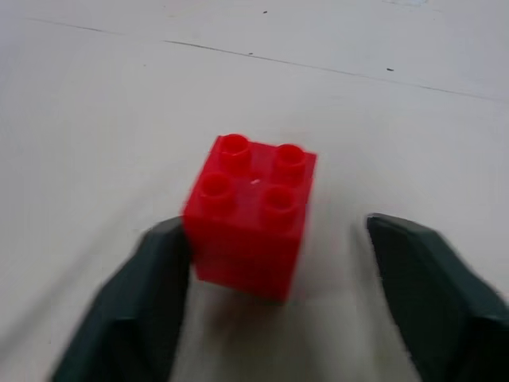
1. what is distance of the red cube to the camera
3.1 inches
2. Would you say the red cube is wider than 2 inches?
no
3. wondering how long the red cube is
1.7 inches
